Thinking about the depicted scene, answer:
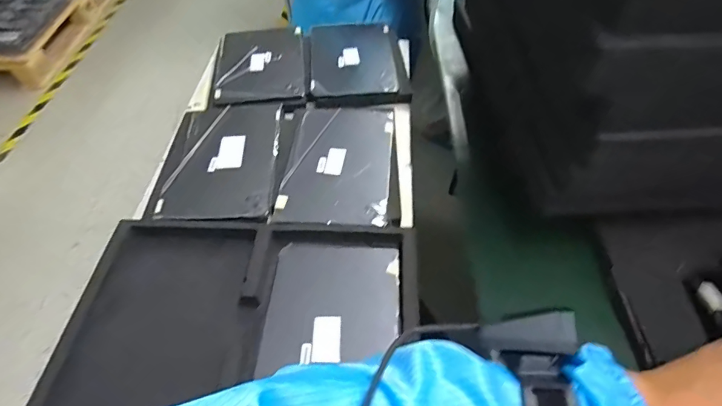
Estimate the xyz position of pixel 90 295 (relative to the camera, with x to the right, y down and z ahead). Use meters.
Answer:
(-0.349, 0.119, 0.569)

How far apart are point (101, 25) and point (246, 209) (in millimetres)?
2098

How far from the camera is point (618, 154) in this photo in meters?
0.360

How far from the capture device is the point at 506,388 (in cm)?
30.6

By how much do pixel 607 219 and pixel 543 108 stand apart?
131mm

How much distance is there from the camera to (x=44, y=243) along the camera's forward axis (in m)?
1.344

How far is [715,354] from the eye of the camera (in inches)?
12.21

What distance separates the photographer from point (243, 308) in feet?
1.893

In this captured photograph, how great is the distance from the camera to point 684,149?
0.356 meters

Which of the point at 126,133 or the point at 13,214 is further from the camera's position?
the point at 126,133

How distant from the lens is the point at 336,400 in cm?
27.5

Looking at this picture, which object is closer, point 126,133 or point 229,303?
point 229,303

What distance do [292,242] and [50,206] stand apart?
3.946ft

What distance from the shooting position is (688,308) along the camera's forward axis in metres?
0.401

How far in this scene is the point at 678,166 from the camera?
370mm

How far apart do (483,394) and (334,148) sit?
495mm

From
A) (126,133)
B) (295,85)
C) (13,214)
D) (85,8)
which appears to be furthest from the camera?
(85,8)

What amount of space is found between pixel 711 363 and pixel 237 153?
0.646 m

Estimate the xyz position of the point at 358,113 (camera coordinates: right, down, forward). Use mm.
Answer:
(-4, -160, 783)

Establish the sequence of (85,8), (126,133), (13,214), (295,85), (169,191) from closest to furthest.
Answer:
(169,191) → (295,85) → (13,214) → (126,133) → (85,8)

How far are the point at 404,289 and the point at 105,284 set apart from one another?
0.392m

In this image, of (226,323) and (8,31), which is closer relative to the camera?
(226,323)

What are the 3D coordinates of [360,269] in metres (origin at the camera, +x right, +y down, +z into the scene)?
(0.000, 0.090, 0.601)
